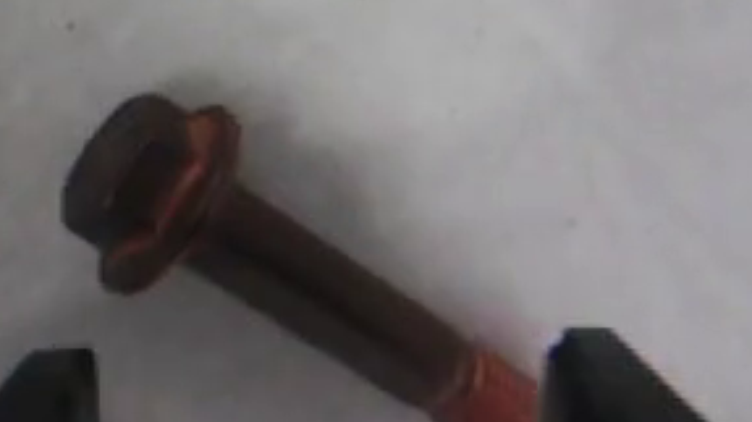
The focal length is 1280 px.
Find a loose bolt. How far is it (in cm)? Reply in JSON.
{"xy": [279, 268], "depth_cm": 14.3}
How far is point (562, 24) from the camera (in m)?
0.151
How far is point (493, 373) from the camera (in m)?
0.153
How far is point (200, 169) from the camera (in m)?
0.138
